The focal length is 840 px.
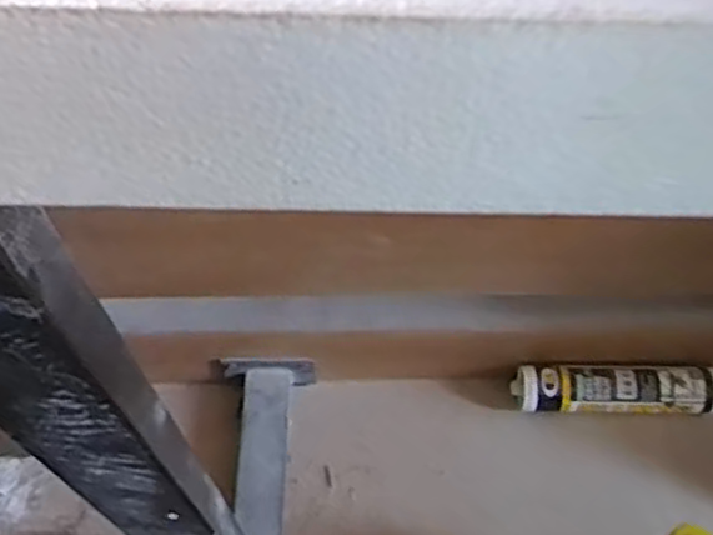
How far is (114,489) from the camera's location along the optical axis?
1.223ft

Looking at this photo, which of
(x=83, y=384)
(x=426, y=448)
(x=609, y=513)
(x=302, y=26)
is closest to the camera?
(x=302, y=26)

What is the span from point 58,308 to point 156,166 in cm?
15.2

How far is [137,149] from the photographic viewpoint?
0.093m

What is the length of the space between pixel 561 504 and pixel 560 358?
15.8 centimetres

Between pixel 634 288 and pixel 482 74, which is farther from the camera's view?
pixel 634 288

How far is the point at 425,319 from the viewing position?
82.0cm

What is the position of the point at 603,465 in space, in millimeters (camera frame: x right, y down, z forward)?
(226, 181, 765)

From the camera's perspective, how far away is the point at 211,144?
3.65 inches

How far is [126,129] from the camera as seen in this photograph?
0.091m

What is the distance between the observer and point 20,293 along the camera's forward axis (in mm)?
215

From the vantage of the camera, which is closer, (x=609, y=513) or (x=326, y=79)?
(x=326, y=79)

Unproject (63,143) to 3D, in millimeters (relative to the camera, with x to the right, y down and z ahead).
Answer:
(-32, -14, 93)

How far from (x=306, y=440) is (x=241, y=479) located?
0.089 m

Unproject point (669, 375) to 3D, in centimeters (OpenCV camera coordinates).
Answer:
(32.0, 11.0, 85.5)

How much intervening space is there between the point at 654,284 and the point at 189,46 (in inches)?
28.29

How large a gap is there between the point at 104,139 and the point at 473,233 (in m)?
0.618

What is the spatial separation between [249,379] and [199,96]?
804mm

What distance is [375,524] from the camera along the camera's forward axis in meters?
0.789

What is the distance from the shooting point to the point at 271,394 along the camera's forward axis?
86.5 centimetres

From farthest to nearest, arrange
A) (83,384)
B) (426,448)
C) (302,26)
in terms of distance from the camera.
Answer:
(426,448), (83,384), (302,26)

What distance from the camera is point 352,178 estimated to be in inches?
3.81

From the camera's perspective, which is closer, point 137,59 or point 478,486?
point 137,59
